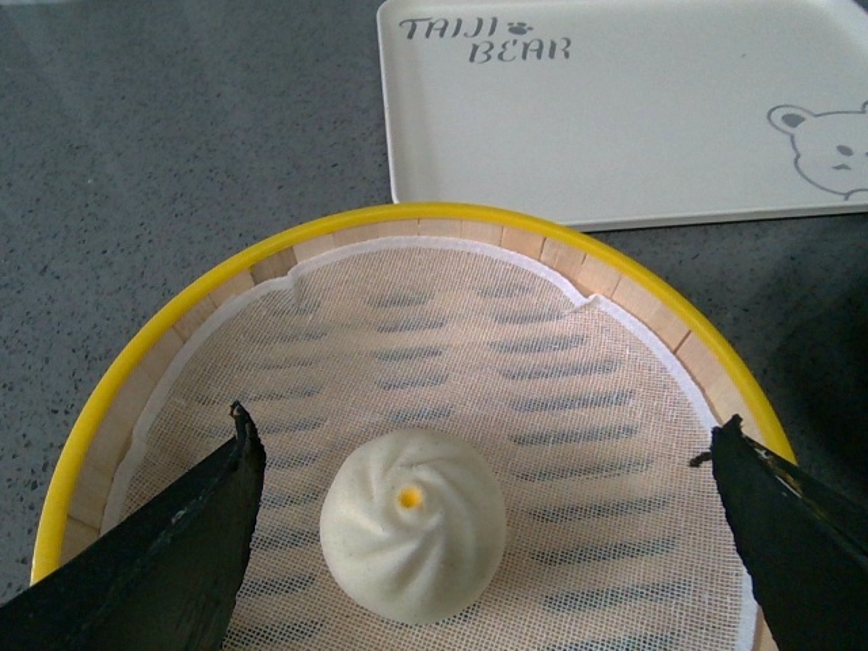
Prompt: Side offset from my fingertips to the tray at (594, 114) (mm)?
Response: 102 millimeters right

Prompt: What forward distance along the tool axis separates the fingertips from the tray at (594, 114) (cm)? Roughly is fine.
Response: 32 centimeters

